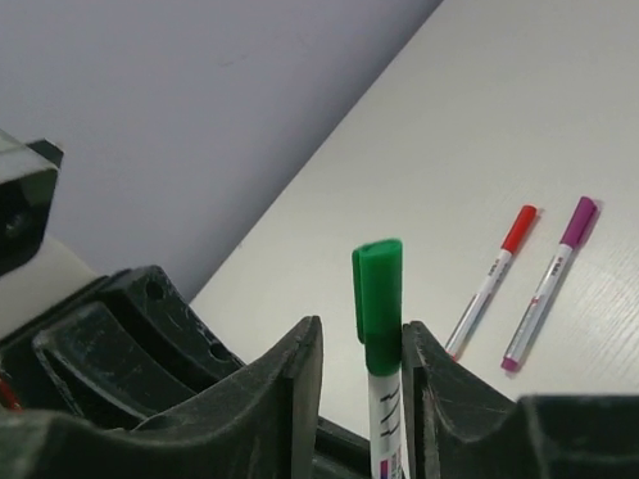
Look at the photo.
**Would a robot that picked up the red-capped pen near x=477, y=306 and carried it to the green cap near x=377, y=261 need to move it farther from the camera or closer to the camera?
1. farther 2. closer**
2

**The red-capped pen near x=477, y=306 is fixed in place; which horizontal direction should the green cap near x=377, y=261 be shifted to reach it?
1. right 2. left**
1

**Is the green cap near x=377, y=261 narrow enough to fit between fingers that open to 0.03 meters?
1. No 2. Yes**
2

